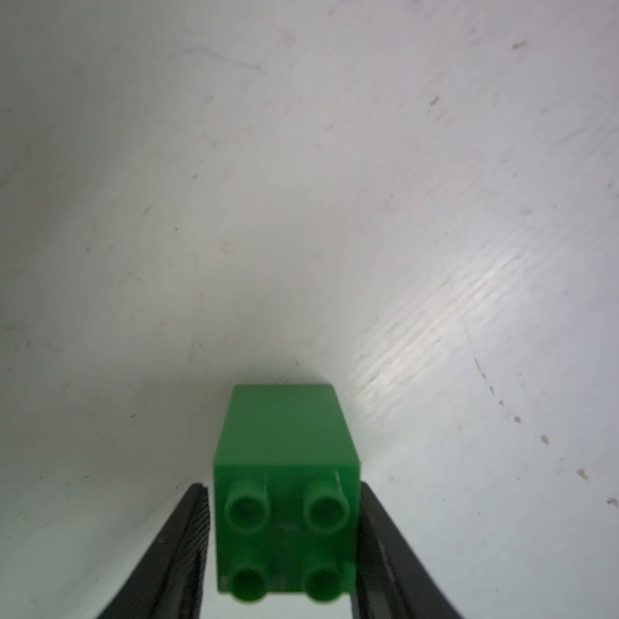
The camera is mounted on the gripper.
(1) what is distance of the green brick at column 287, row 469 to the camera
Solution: roughly 7.6 centimeters
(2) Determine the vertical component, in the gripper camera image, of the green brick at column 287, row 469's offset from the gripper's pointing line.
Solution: 2.4 centimeters up
